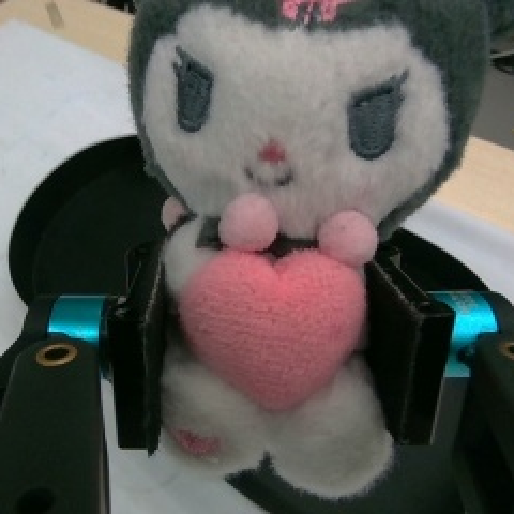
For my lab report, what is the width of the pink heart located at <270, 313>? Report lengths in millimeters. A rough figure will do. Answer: Around 28 mm.
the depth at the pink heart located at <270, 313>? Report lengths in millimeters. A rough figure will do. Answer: Around 74 mm.
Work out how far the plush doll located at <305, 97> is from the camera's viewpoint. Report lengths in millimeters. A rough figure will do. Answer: Around 69 mm.
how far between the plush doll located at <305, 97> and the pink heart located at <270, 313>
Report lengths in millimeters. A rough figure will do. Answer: Around 33 mm.
